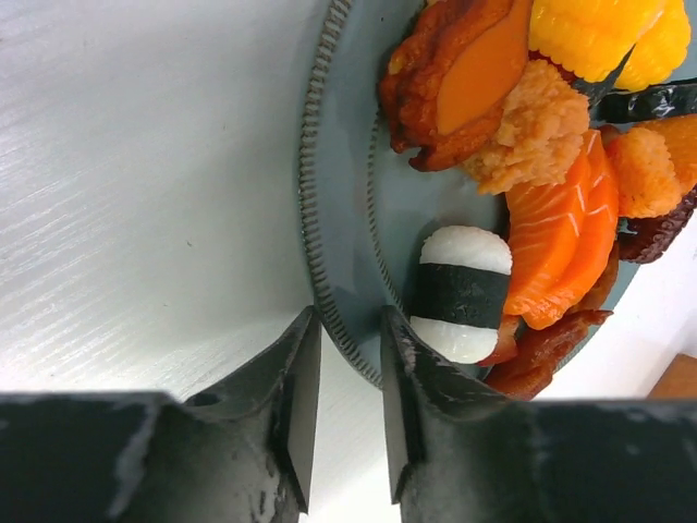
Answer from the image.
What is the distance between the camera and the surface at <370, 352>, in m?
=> 0.150 metres
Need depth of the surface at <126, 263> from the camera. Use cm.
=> 11.7 centimetres
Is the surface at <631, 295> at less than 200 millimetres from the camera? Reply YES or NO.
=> NO
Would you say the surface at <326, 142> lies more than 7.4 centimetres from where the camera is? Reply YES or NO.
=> YES
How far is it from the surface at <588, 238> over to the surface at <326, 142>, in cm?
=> 10.9 centimetres
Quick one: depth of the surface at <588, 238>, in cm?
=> 16.1 centimetres
